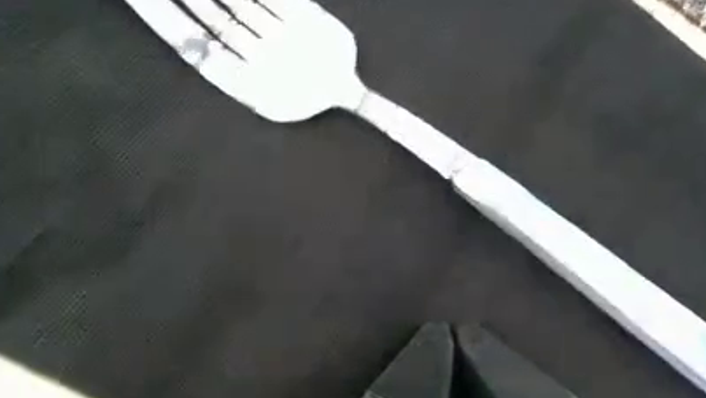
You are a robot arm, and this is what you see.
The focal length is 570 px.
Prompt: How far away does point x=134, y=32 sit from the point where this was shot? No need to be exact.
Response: 0.11 m

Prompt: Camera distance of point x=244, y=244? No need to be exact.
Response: 0.10 m

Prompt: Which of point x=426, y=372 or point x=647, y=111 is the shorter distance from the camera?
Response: point x=426, y=372

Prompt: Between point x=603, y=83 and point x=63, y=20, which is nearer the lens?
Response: point x=63, y=20

